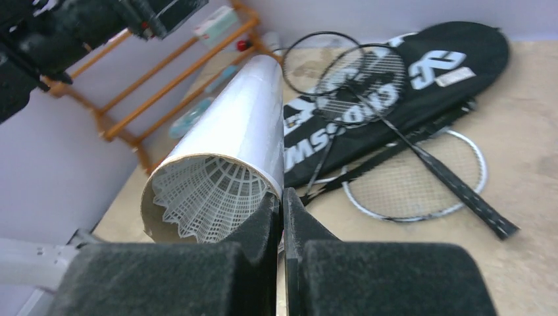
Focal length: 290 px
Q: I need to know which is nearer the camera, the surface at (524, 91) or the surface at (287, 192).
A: The surface at (287, 192), it seems.
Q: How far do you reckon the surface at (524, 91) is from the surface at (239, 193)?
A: Somewhere around 60.9 centimetres.
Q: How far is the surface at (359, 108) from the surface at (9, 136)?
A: My estimate is 77.8 centimetres.
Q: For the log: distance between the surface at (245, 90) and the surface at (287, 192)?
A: Just about 9.6 centimetres.
